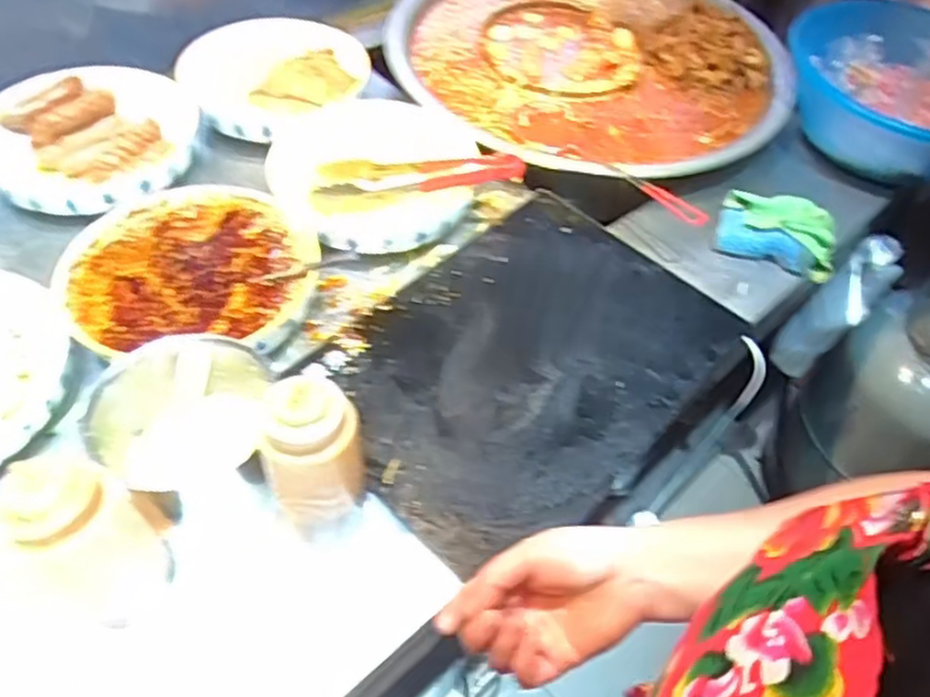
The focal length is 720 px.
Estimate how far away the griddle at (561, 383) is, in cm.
71.5
